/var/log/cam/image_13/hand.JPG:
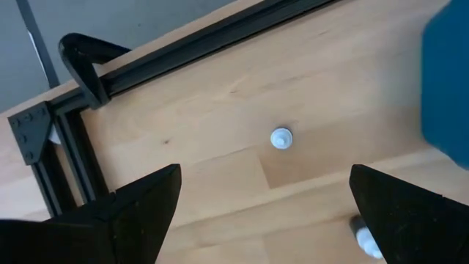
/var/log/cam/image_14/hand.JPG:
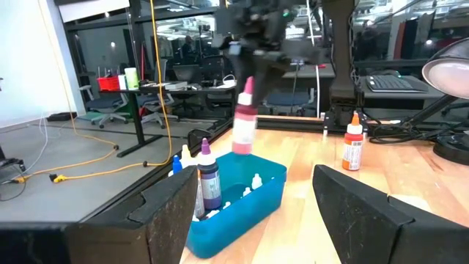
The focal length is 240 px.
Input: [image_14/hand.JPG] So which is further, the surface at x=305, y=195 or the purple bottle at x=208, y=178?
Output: The surface at x=305, y=195
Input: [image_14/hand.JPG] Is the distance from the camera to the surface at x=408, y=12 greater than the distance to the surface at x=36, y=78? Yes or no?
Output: No
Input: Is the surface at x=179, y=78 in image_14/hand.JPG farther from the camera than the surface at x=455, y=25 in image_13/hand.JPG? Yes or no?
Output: Yes
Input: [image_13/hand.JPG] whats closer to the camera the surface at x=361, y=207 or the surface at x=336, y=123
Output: The surface at x=361, y=207
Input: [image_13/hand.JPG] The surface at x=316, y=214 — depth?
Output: 23.6cm
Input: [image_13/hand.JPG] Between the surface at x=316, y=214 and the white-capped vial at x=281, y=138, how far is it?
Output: 9.5cm
